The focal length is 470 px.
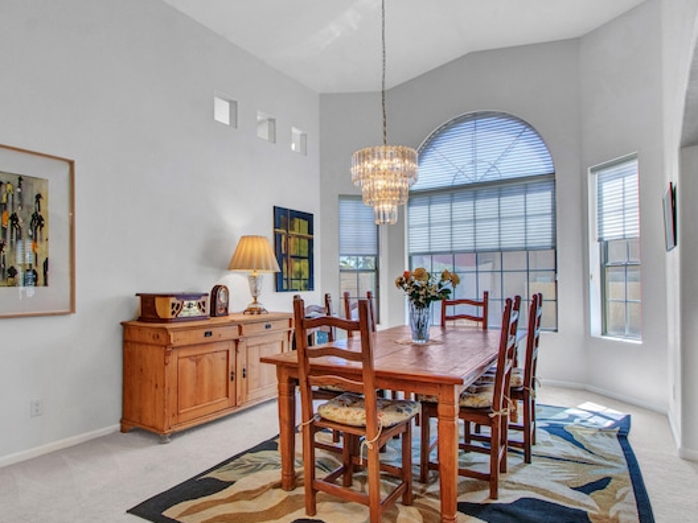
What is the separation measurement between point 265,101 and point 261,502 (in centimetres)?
424

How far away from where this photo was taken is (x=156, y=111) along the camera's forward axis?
157 inches

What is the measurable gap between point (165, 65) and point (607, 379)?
519 centimetres

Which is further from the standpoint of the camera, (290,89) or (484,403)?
(290,89)

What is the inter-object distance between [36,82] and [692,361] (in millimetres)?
4778

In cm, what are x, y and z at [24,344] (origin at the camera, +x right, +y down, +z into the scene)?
(-219, 56, 300)

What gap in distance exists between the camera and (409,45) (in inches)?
210

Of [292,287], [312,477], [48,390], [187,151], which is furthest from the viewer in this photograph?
[292,287]

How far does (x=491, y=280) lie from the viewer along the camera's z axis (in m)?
5.67

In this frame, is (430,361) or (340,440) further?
(340,440)

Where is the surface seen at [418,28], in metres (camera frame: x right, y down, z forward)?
(0.73, -2.48, 5.05)

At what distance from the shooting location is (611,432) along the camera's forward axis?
3.70 m

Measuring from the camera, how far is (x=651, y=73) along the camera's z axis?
4456mm

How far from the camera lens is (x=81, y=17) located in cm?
339

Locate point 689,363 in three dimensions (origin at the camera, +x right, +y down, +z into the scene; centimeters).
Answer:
(221, 67, 317)

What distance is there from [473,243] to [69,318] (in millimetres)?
4388

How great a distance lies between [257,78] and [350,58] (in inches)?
44.8

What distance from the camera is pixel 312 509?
7.62 ft

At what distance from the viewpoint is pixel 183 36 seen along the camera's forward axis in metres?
4.25

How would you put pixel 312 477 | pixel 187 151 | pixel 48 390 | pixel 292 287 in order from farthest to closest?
1. pixel 292 287
2. pixel 187 151
3. pixel 48 390
4. pixel 312 477

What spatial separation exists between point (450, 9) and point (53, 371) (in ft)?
15.8

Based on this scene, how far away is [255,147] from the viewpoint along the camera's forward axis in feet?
16.8
